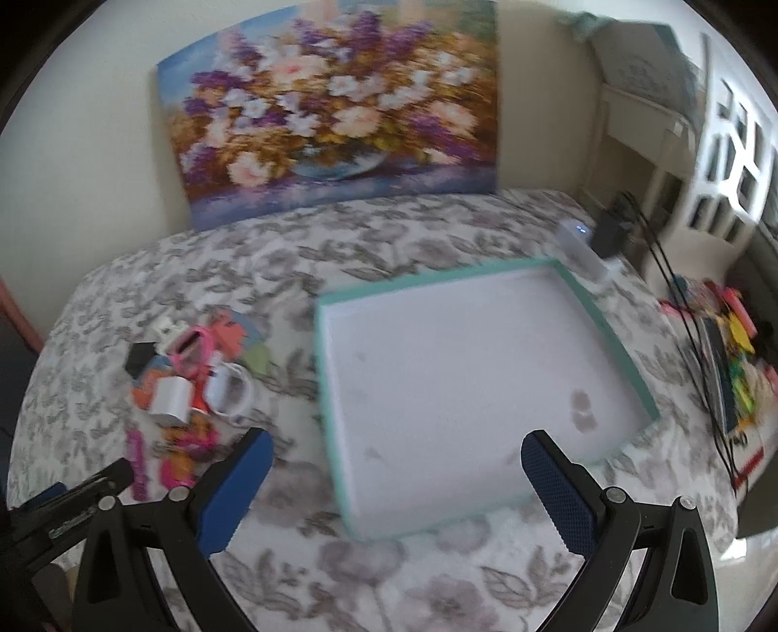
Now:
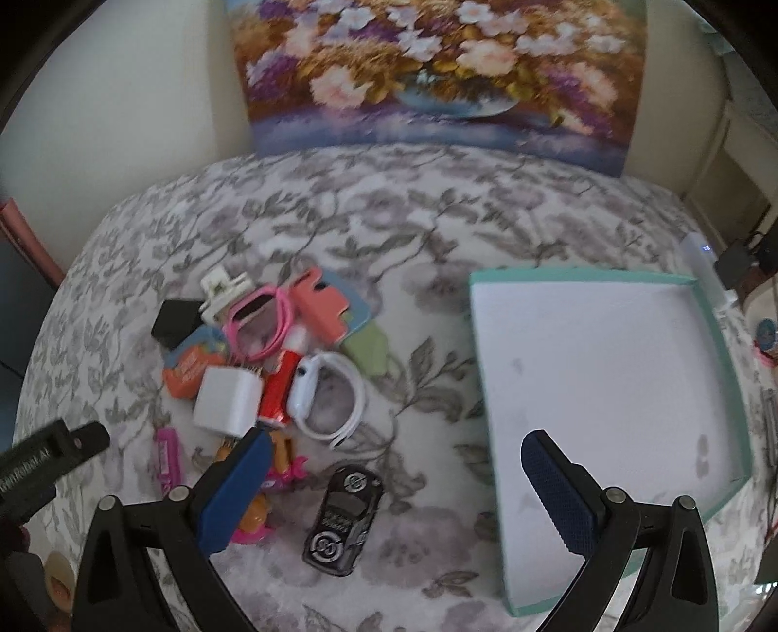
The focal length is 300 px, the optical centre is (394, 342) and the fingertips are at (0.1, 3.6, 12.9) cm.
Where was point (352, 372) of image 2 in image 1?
[246, 374]
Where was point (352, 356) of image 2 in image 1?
[245, 364]
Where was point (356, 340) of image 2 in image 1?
[247, 353]
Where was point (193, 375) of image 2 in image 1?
[151, 389]
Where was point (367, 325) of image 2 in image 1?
[255, 344]
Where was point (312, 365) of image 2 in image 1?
[221, 372]
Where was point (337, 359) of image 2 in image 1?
[236, 367]
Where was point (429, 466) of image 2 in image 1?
[296, 433]
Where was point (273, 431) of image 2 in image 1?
[196, 415]
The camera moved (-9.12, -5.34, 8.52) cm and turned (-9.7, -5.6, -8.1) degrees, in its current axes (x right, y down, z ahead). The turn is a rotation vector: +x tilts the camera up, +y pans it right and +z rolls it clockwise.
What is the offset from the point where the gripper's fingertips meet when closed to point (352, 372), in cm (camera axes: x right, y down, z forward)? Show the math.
Match in image 1: (246, 374)
Lens distortion: too large to triangulate
Estimated depth ≈ 19.2 cm
Right of the camera = (x - centre x) · depth / focal length = (352 - 394) · 19.2 / 300 = -2.7 cm
Down from the camera = (y - centre y) · depth / focal length = (372 - 342) · 19.2 / 300 = 1.9 cm
Offset = (right, down, depth) - fingertips = (-2.7, 1.9, 19.2) - (0.1, 3.6, 12.9) = (-2.8, -1.7, 6.3) cm
If I closed now, would that point be between the fingertips? no
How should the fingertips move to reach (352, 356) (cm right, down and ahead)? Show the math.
Match in image 1: (245, 364)
Lens distortion: too large to triangulate
Estimated depth ≈ 20.4 cm
Right of the camera = (x - centre x) · depth / focal length = (352 - 394) · 20.4 / 300 = -2.9 cm
Down from the camera = (y - centre y) · depth / focal length = (356 - 342) · 20.4 / 300 = 1.0 cm
Offset = (right, down, depth) - fingertips = (-2.9, 1.0, 20.4) - (0.1, 3.6, 12.9) = (-3.0, -2.6, 7.5) cm
If I closed now, would that point be between the fingertips? no
